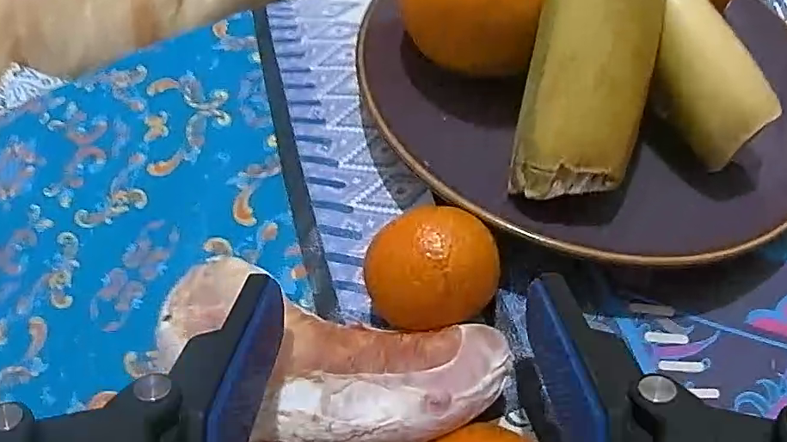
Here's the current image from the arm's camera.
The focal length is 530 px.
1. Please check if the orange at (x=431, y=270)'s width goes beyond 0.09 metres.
no
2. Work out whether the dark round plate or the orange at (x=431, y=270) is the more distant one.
dark round plate
